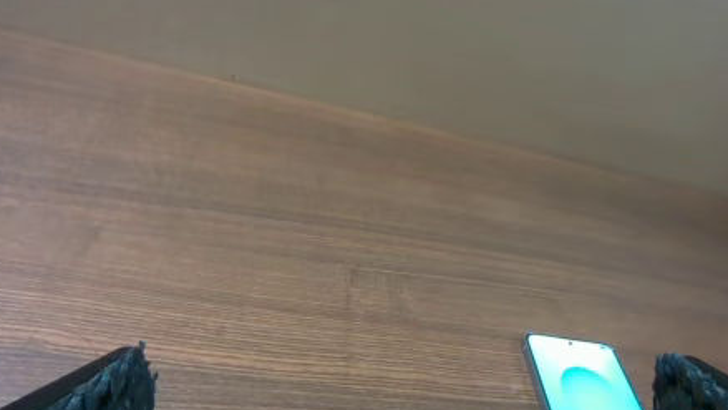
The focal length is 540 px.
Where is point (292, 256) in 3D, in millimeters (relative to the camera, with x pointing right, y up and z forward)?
(-49, -36, 385)

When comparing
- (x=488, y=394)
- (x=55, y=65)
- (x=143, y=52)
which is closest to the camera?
(x=488, y=394)

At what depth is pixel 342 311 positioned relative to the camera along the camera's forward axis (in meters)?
0.351

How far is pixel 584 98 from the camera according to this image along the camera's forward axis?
627mm

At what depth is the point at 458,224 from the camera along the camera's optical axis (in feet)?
1.554

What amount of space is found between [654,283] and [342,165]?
1.017 feet

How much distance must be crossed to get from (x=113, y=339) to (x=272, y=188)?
0.184m

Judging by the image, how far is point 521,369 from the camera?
346mm

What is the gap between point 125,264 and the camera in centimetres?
34.1

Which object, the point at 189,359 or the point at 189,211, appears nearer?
the point at 189,359

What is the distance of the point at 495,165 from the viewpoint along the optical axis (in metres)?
0.597

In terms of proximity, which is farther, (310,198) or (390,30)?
(390,30)

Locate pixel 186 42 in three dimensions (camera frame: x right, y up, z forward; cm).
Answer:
(-18.5, 17.1, 57.8)

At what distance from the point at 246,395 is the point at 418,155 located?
0.342 meters

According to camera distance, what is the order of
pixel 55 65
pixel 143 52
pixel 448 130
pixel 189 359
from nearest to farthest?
pixel 189 359
pixel 55 65
pixel 143 52
pixel 448 130

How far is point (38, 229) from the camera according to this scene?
347mm

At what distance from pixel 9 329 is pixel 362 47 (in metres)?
0.419

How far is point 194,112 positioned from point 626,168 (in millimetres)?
537

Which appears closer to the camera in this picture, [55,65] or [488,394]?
[488,394]

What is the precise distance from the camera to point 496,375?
13.22 inches

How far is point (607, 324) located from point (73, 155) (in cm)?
42.7

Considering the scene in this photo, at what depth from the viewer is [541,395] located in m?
0.330

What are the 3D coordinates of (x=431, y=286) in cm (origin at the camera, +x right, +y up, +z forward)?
(5.1, -5.9, 39.4)
